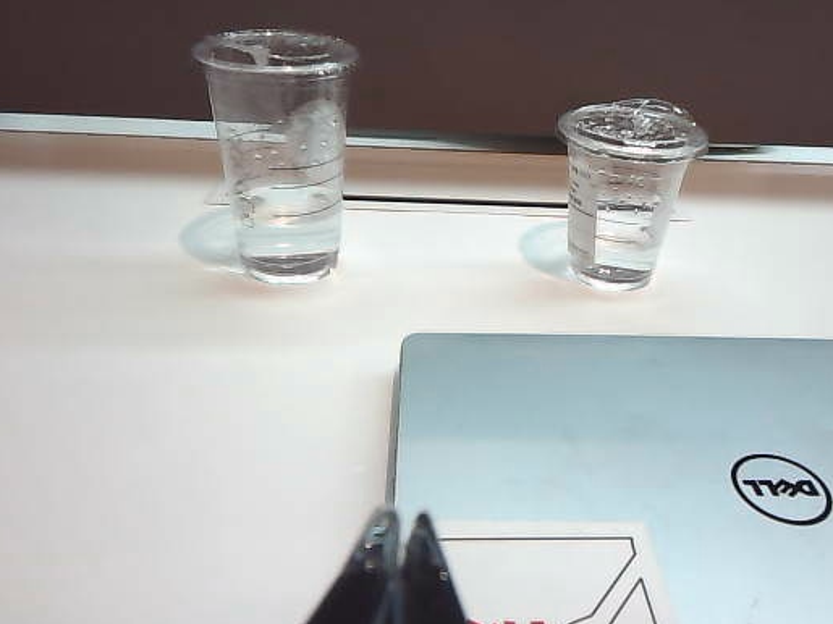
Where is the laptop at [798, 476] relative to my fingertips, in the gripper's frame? Using the gripper's own axes, the move from the fingertips to the laptop at [798, 476] is 14.8 cm to the right, 16.5 cm down and 16.9 cm forward.
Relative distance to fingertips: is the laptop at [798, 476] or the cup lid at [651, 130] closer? The answer is the laptop.
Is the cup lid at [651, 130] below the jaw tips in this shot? No.
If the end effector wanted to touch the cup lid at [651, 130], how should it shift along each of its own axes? Move the gripper 11.7 cm to the right, 8.4 cm down and 38.3 cm forward.
